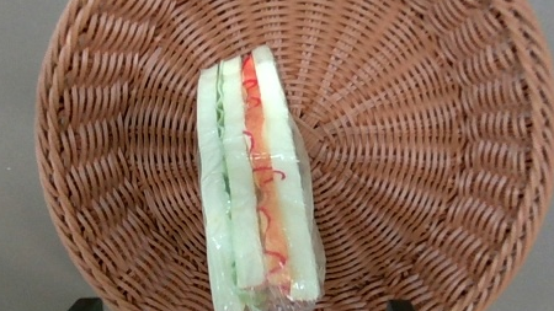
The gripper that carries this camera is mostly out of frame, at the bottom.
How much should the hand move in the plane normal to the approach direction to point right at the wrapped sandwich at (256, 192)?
The gripper should go 0.1 cm left and 2.3 cm up.
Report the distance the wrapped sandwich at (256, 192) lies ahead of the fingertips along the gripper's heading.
It's 7.0 cm.
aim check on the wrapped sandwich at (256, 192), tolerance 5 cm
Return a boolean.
True
